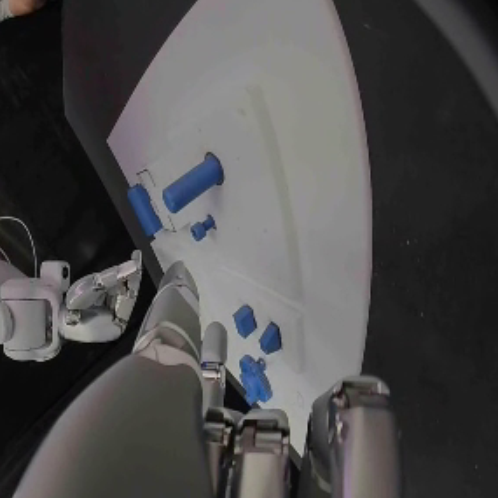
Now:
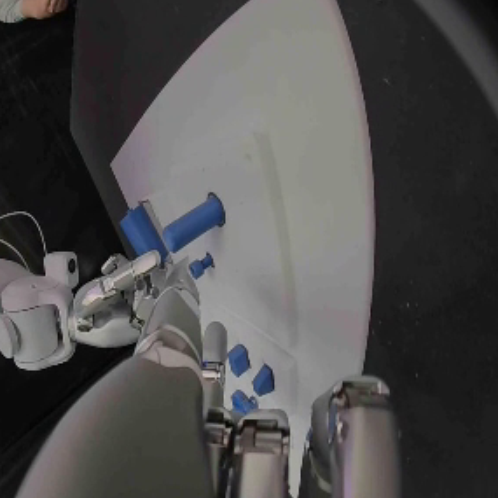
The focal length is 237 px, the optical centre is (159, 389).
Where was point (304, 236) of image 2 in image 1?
[302, 185]
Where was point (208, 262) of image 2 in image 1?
[210, 224]
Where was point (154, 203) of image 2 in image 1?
[153, 171]
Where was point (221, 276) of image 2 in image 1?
[222, 237]
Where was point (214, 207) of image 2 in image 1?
[212, 166]
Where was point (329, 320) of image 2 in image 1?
[332, 268]
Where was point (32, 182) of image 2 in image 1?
[29, 170]
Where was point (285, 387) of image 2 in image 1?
[292, 343]
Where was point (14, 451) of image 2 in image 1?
[27, 439]
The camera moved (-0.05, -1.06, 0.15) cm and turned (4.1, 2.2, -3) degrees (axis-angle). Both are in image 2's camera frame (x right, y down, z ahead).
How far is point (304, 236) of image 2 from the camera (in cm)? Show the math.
In image 1: (302, 185)
Lens distortion: too large to triangulate
Estimated depth ≈ 9.9 cm
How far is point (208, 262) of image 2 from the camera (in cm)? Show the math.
In image 1: (210, 224)
Lens distortion: too large to triangulate
Estimated depth ≈ 18.6 cm
